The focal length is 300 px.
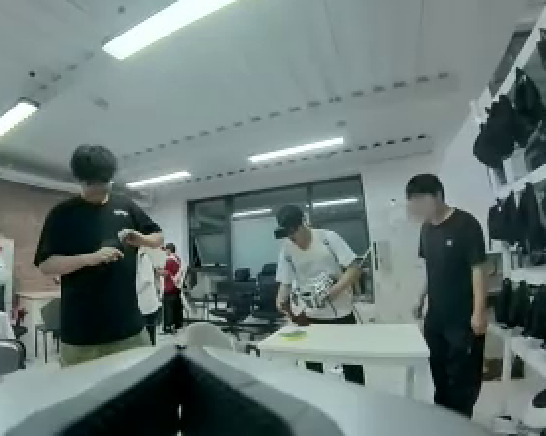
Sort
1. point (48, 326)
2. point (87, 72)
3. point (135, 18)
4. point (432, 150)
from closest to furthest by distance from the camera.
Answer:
point (135, 18) → point (87, 72) → point (48, 326) → point (432, 150)

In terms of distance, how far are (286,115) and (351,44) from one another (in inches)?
50.56

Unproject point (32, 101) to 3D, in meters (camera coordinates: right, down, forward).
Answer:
(-1.939, -0.986, 1.812)

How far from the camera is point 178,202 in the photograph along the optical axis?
16.726ft

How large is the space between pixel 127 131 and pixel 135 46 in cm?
208.1

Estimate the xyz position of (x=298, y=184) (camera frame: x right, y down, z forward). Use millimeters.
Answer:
(454, -581, 5285)

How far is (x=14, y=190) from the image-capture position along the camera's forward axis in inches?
132.79

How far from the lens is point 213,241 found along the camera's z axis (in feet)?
17.360

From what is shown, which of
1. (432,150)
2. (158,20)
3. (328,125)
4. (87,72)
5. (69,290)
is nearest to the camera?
(69,290)

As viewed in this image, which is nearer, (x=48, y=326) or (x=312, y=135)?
(x=48, y=326)

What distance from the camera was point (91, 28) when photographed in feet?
5.419

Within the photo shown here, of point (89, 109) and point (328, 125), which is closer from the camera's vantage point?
point (89, 109)

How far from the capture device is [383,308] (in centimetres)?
433.8

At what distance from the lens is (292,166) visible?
17.159 ft

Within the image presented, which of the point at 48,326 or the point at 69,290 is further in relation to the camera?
the point at 48,326

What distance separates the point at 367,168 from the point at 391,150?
47.2cm

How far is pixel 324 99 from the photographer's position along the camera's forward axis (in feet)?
10.774

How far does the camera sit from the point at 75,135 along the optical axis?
316.9 cm

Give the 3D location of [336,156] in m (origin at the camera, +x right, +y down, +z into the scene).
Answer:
(1.079, -1.013, 5.081)

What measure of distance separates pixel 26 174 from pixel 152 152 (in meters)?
2.035

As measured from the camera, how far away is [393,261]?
4.384 meters

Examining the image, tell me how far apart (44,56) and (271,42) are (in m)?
1.906

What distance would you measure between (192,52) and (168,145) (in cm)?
200.2
